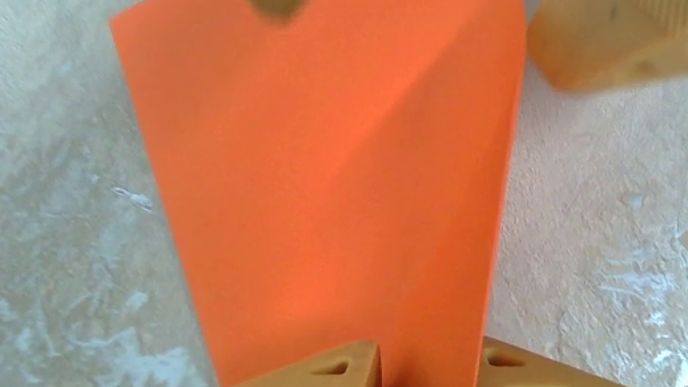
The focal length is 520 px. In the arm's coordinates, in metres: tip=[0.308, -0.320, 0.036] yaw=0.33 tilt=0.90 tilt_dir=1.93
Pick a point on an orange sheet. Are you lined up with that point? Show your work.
Orange sheet: at (328, 146)
Where the gripper would land, going straight down: (414, 358)
Offset right in the picture ≈ -0.022 m
Offset up in the picture ≈ 0.051 m
Picture right, in the arm's axes = (cos(yaw), sin(yaw)) = (cos(0.33), sin(0.33)) = (0.946, 0.324)
Picture up, in the arm's axes = (-sin(yaw), cos(yaw)) = (-0.324, 0.946)
Move = offset right × picture right + offset up × picture up = -0.022 × (0.946, 0.324) + 0.051 × (-0.324, 0.946) = (-0.037, 0.041) m
Target = tip + move = (0.308, -0.320) + (-0.037, 0.041) = (0.271, -0.279) m
Distance to move = √((-0.037)² + 0.041²) = 0.055 m
Lined up (within 0.02 m)? 0.055 ≥ 0.02, so no
